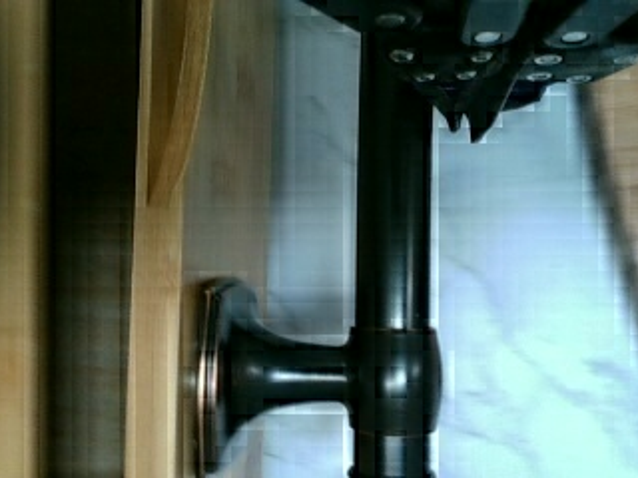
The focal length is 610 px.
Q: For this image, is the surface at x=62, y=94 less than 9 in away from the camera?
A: yes
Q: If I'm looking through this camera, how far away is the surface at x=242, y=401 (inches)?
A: About 5.3 in from the camera.
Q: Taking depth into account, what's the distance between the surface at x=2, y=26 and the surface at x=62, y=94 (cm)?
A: Just about 1.9 cm.
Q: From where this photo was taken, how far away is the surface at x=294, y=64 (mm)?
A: I'd estimate 261 mm.
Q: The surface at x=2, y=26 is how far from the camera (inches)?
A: It's roughly 5.4 in from the lens.
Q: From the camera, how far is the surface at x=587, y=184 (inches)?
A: Somewhere near 9.5 in.
